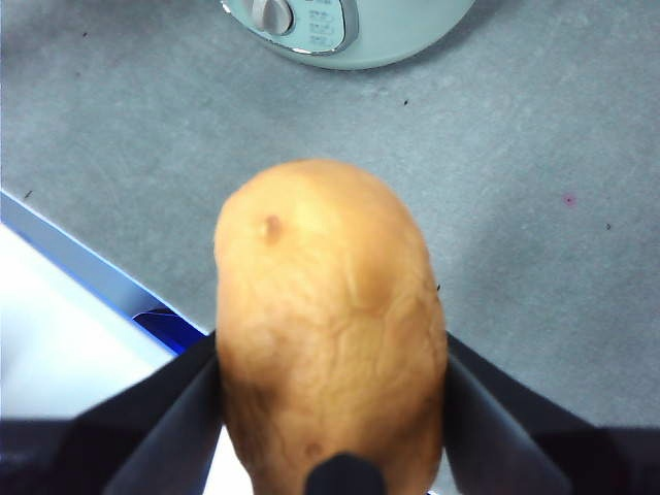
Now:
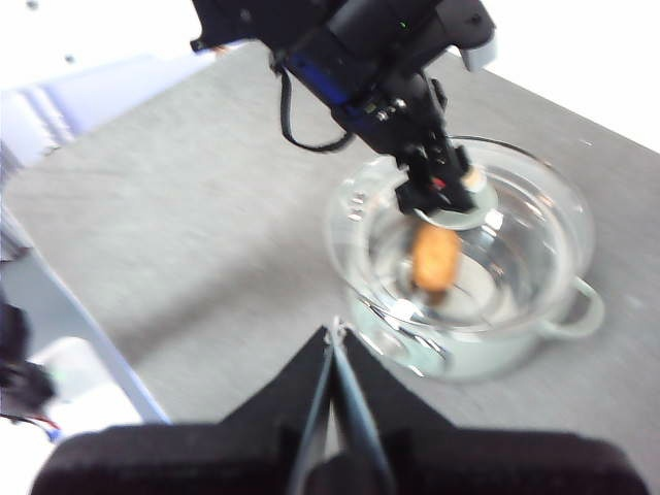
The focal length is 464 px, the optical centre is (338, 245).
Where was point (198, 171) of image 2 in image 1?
out of view
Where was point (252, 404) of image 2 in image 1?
on the gripper
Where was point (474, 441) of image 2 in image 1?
on the gripper
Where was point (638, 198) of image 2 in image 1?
out of view
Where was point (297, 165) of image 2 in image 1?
out of view
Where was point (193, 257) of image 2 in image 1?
out of view
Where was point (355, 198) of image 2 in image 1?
out of view
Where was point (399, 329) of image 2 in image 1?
out of view
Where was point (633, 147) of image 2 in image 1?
out of view
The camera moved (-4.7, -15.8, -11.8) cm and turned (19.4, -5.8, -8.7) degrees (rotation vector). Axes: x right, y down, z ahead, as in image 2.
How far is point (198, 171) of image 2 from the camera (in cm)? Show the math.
In image 1: out of view, so can't triangulate
Depth by eye ~ 75.3 cm
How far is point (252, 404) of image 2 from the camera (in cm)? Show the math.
In image 1: it moves with the camera, so can't triangulate
Depth by eye ~ 8.6 cm
